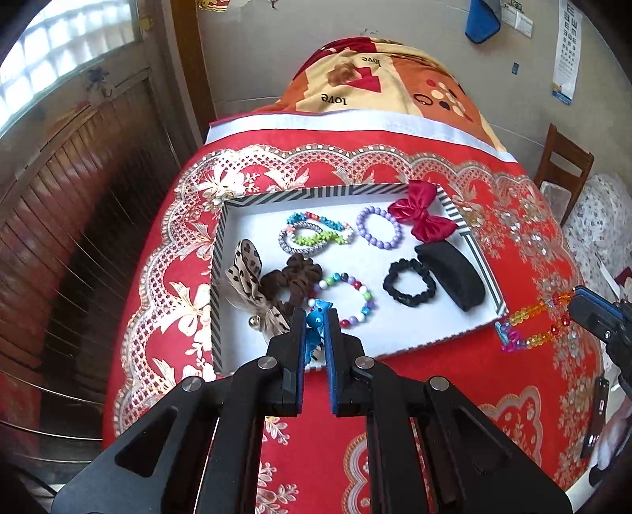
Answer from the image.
the surface at <422, 214> distance from lens: 30.7 cm.
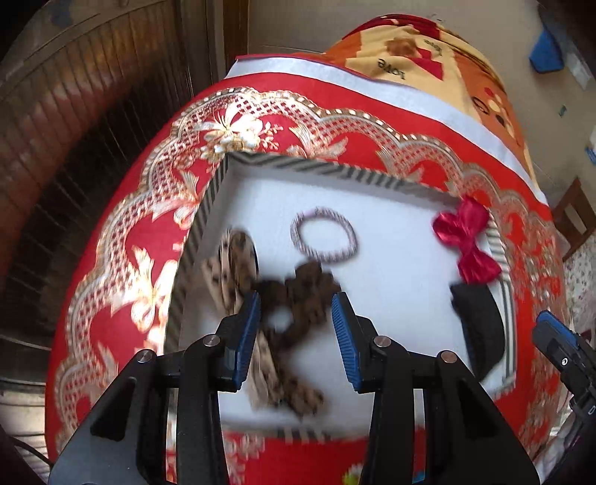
the surface at <355, 225> distance from lens: 22.0 cm.
